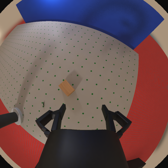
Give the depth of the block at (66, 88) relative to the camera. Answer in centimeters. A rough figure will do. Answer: 22 centimeters.
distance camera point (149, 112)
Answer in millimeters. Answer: 1037 millimeters.
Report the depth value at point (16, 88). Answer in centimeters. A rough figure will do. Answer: 23 centimeters.
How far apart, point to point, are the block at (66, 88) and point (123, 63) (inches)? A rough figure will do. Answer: 11 inches.
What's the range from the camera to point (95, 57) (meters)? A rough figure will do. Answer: 0.28 meters.
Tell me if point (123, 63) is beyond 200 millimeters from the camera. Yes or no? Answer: Yes.
